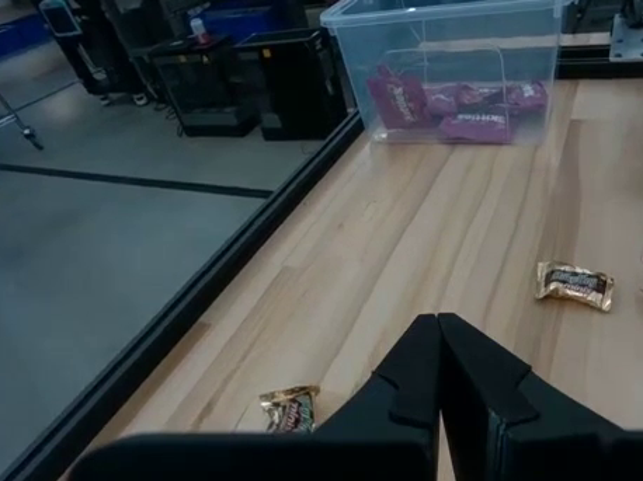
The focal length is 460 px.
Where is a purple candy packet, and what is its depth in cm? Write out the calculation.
Pixel: (398, 91)
Opposite edges: (388, 69), (411, 127)
Size in the image = sqrt((411 - 388)^2 + (127 - 69)^2) = 62 px
Actual size ≈ 7.0 cm
Depth = focal length * actual size / size in the image = 460 * 7.0 / 62 = 51.9 cm
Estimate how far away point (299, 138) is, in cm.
265.8
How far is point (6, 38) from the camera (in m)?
3.638
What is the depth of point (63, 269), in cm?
204.9
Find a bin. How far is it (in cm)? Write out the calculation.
Pixel: (448, 58)
Opposite edges: (347, 72), (553, 72)
Size in the image = 553 - 347 = 206 px
Actual size ≈ 21.8 cm
Depth = focal length * actual size / size in the image = 460 * 21.8 / 206 = 48.7 cm
